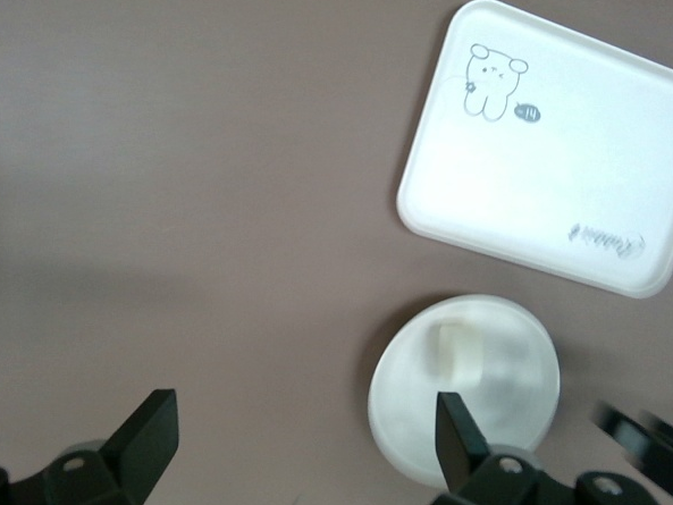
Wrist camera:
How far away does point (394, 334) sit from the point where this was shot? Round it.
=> 18in
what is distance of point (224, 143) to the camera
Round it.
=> 16in
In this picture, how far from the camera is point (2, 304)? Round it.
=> 15in
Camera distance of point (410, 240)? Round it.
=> 17in
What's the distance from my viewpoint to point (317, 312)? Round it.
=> 17in
